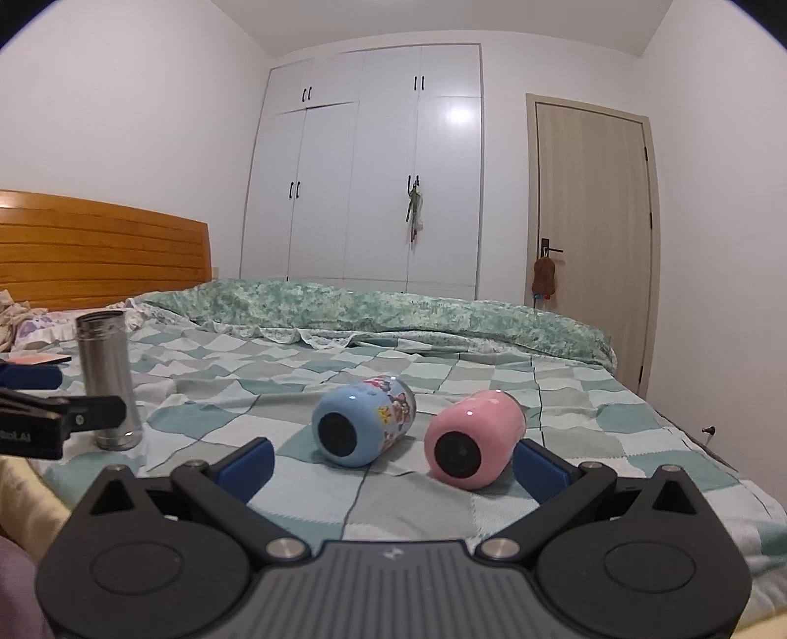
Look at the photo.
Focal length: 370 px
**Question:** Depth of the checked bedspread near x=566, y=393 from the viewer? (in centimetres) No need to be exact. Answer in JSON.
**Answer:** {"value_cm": 63}

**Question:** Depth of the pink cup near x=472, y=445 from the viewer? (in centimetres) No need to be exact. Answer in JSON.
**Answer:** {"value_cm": 31}

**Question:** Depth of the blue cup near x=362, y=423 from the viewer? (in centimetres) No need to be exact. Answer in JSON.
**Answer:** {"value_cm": 34}

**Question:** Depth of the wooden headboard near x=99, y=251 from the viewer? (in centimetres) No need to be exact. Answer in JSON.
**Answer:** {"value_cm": 126}

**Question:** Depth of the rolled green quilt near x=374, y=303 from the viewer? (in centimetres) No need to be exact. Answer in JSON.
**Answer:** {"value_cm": 122}

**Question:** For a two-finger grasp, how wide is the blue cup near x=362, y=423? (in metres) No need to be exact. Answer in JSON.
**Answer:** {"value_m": 0.08}

